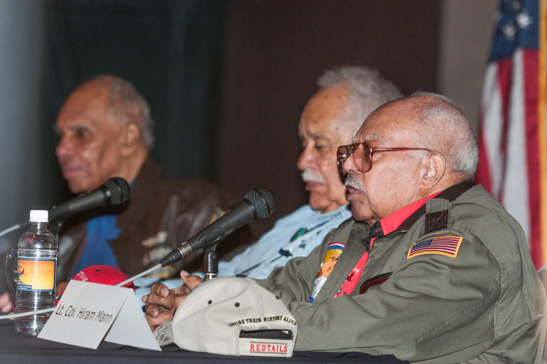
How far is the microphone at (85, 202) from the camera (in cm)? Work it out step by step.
Edges: (49, 216), (130, 186)
Real size across the view ≈ 15.3 cm
Size in the image = √((130 - 49)² + (216 - 186)²) = 86 px
Focal length ≈ 2700 px
Depth = focal length × real size / size in the image = 2700 × 15.3 / 86 = 480.3 cm
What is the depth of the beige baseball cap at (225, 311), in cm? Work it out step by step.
Edges: (155, 328), (295, 340)
Real size across the view ≈ 21.9 cm
Size in the image = √((295 - 155)² + (340 - 328)²) = 141 px
Depth = focal length × real size / size in the image = 2700 × 21.9 / 141 = 419.4 cm
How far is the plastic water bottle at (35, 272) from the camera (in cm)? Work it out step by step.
Edges: (38, 209), (33, 335)
Real size across the view ≈ 20.7 cm
Size in the image = √((38 - 33)² + (335 - 209)²) = 126 px
Depth = focal length × real size / size in the image = 2700 × 20.7 / 126 = 443.6 cm
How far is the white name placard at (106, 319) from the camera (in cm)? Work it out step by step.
Edges: (39, 332), (161, 350)
Real size across the view ≈ 19.4 cm
Size in the image = √((161 - 39)² + (350 - 332)²) = 123 px
Depth = focal length × real size / size in the image = 2700 × 19.4 / 123 = 425.9 cm
